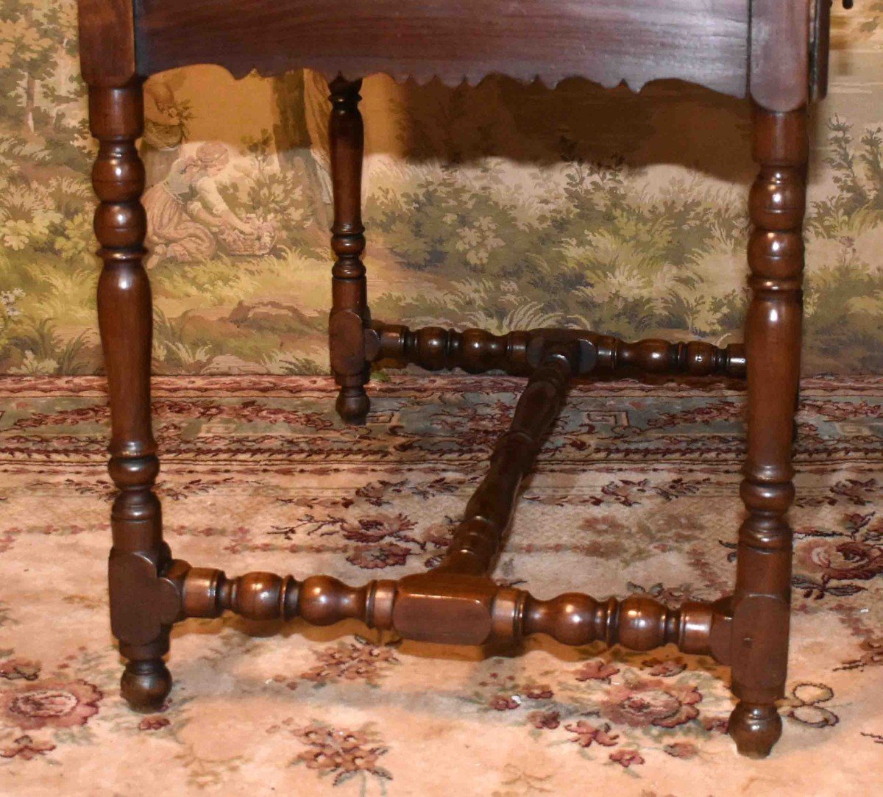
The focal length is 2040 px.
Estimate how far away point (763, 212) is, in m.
1.677
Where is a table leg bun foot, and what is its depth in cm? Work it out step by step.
Location: (755, 728)
Opposite edges: (752, 703), (756, 757)
Apparent size = sqrt((756 - 752)^2 + (757 - 703)^2) = 54 px
Real size: about 4.8 cm
Depth = focal length * real size / apparent size = 2040 * 4.8 / 54 = 181.3 cm
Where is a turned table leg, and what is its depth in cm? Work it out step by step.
Location: (769, 430)
Opposite edges: (756, 756), (782, 117)
Apparent size = sqrt((782 - 756)^2 + (756 - 117)^2) = 640 px
Real size: about 54.1 cm
Depth = focal length * real size / apparent size = 2040 * 54.1 / 640 = 172.4 cm
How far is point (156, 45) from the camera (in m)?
1.749
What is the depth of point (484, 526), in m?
1.982
